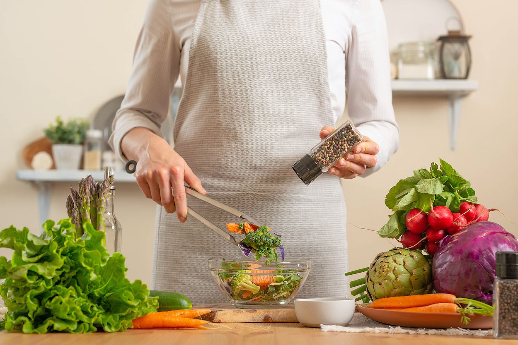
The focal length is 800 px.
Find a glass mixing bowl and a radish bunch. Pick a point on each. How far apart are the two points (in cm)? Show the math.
Glass mixing bowl: pixel (259, 281), depth ≈ 129.4 cm
Radish bunch: pixel (438, 225), depth ≈ 124.3 cm
Gap in the image plane ≈ 29.3 cm
Depth gap = 129.4 − 124.3 = 5.1 cm
Straight-line distance = √(gap in the image plane² + depth gap²) = √(29.3² + 5.1²) = 29.7 cm
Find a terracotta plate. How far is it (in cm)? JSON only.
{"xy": [424, 319], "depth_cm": 115.2}
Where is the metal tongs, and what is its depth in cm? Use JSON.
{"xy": [209, 200], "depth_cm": 137.1}
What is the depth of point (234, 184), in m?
1.572
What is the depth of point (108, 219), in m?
1.327
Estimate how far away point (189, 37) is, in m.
1.614
